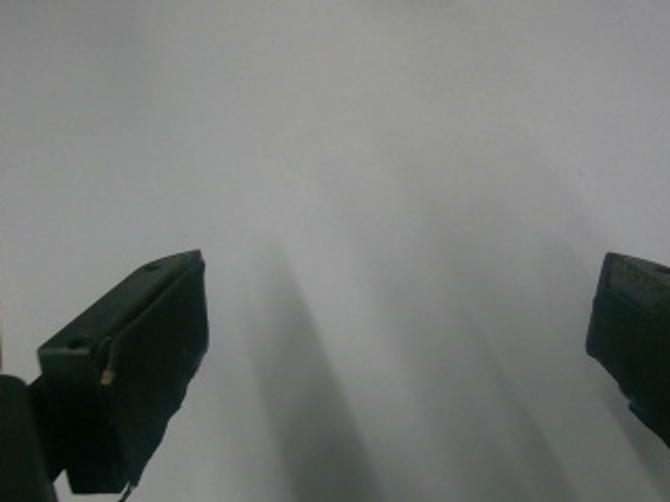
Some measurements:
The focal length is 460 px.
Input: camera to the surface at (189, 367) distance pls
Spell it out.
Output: eight centimetres
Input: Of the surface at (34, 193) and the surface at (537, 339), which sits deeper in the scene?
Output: the surface at (34, 193)
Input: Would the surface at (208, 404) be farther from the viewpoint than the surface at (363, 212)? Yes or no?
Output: no
